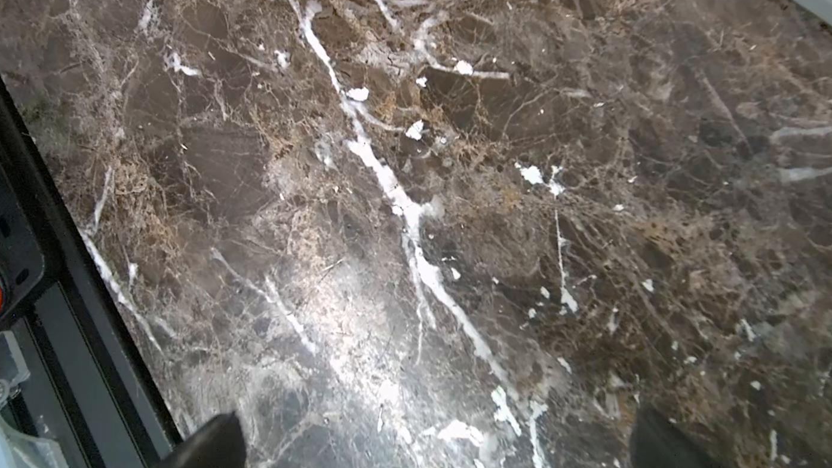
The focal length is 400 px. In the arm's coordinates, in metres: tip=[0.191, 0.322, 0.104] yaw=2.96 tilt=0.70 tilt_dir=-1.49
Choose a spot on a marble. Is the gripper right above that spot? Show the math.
Marble: pixel (481, 179)
Where the gripper would land: (476, 365)
Gap right in the picture ≈ 0.005 m
Gap up in the picture ≈ 0.081 m
Picture right, in the arm's axes = (cos(yaw), sin(yaw)) = (cos(2.96), sin(2.96)) = (-0.984, 0.181)
Picture up, in the arm's axes = (-sin(yaw), cos(yaw)) = (-0.181, -0.984)
Move = gap right * picture right + gap up * picture up = 0.005 * (-0.984, 0.181) + 0.081 * (-0.181, -0.984) = (-0.020, -0.079) m
New position = tip + move = (0.191, 0.322) + (-0.020, -0.079) = (0.171, 0.243) m
Distance to move = sqrt((-0.020)^2 + (-0.079)^2) = 0.081 m
Lined up (within 0.02 m)? 0.081 >= 0.02, so no
